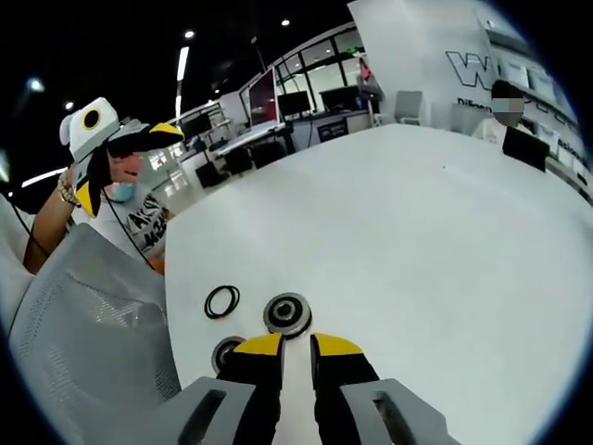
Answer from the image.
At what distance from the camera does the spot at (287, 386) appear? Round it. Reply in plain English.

The camera is separated from the spot at (287, 386) by 5 in.

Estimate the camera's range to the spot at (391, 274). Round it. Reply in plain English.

Along the camera's viewing axis, the spot at (391, 274) is 7 in out.

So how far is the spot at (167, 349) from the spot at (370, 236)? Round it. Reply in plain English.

The distance of the spot at (167, 349) from the spot at (370, 236) is about 12 in.

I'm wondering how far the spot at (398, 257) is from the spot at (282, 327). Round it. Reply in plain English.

Measured in 3D, the distance from the spot at (282, 327) to the spot at (398, 257) is 6 in.

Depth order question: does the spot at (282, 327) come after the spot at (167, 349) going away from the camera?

No

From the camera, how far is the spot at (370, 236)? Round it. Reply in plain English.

The spot at (370, 236) appears at a camera distance of 9 in.

